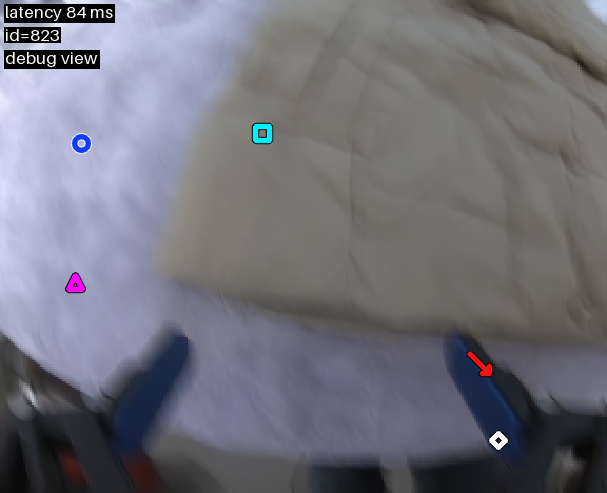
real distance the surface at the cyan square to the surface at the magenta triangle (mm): 180
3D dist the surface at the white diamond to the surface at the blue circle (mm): 329
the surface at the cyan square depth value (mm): 171
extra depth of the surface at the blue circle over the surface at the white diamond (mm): 153
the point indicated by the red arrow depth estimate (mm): 74
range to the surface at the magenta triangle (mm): 191
